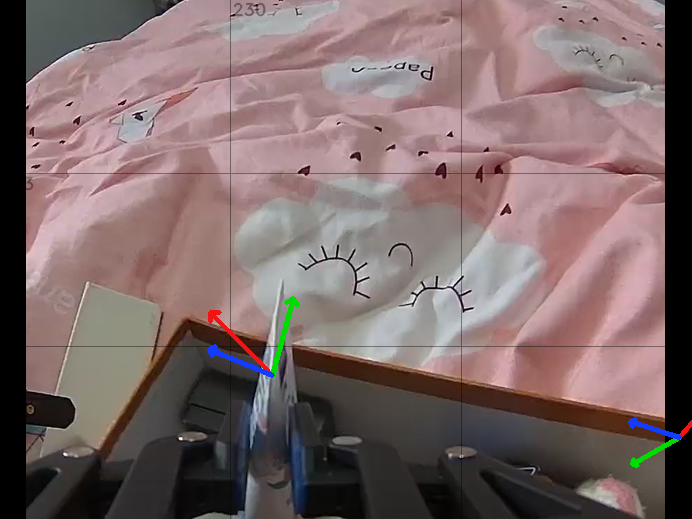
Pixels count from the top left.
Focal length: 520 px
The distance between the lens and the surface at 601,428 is 8 in.
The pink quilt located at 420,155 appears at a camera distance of 18 in.
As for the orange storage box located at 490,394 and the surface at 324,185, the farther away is the surface at 324,185.
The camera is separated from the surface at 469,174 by 17 in.
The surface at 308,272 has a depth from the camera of 16 in.
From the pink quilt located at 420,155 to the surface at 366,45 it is 13 in.
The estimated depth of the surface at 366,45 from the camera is 27 in.
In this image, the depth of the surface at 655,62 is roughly 26 in.
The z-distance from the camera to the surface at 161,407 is 10 in.
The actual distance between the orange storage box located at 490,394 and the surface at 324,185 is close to 10 in.
